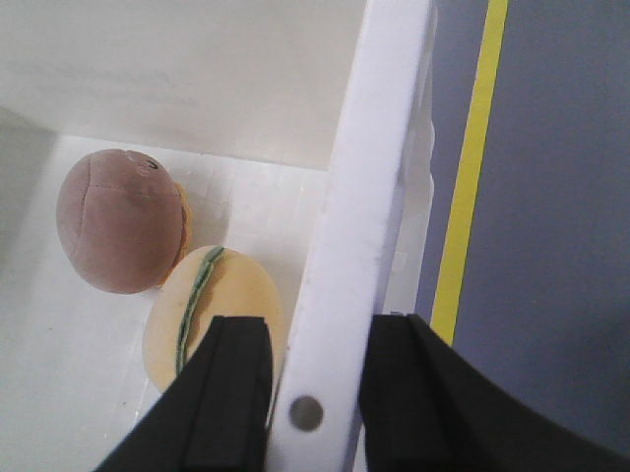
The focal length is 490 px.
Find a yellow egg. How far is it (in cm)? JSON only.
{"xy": [241, 289], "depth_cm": 27.6}
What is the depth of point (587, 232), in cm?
112.1
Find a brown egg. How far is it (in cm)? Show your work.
Pixel: (123, 216)
Opposite edges: (122, 150), (122, 292)
Apparent size = 292 - 150 = 142 px
Real size ≈ 9.1 cm
Depth = focal length · real size / apparent size = 490 · 9.1 / 142 = 31.4 cm
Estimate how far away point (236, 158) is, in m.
0.36
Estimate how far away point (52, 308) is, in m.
0.37
